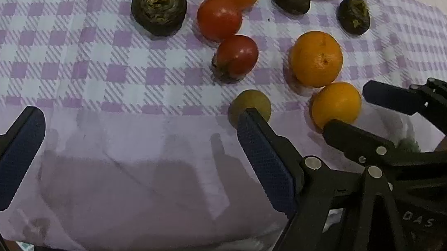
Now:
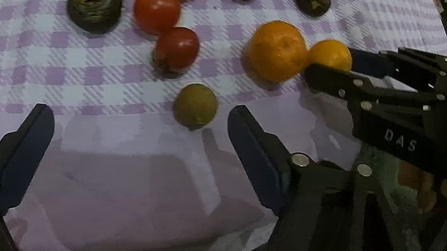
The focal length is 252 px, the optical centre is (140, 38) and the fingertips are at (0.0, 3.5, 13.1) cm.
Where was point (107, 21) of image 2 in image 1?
[171, 25]
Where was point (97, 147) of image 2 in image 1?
[153, 146]
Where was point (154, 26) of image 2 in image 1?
[217, 33]
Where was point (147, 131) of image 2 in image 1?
[204, 132]
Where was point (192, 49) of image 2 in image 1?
[251, 57]
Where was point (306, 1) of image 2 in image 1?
[348, 20]
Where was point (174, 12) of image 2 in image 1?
[236, 21]
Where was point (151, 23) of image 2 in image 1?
[214, 29]
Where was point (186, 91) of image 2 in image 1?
[244, 96]
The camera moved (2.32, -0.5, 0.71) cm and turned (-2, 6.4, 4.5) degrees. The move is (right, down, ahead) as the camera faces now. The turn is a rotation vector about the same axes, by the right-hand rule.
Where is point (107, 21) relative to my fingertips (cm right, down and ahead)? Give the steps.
Match in image 1: (171, 25)
Lens distortion: small
Corrected for the turn = (171, 25) rotated by (2, -6.4, -4.5) degrees = (141, 15)
Shift in x = 141 - 107 = 34 px
Pixels from centre = 141 - 140 = 1 px
Depth = (focal length × move right - pixels from centre × move ahead) / shift = (252 × 2.32 - 1 × 0.71) / 34 = (584.64 - 0.71) / 34 = 583.93 / 34 = 17.2 cm
Right of the camera = (x - centre x) × depth / focal length = (107 - 140) × 17.2 / 252 = -2.3 cm
Down from the camera = (y - centre y) × depth / focal length = (21 - 38) × 17.2 / 252 = -1.2 cm
Offset = (right, down, depth) - fingertips = (-2.3, -1.2, 17.2) - (0.0, 3.5, 13.1) = (-2.3, -4.7, 4.1) cm
Between the fingers? no
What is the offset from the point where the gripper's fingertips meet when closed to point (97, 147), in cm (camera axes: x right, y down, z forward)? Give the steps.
Match in image 1: (153, 146)
Lens distortion: too large to triangulate
Depth ≈ 13.9 cm
Right of the camera ≈ -2.6 cm
Down from the camera ≈ 6.5 cm
Offset = (right, down, depth) - fingertips = (-2.6, 6.5, 13.9) - (0.0, 3.5, 13.1) = (-2.6, 3.0, 0.8) cm
Between the fingers? no
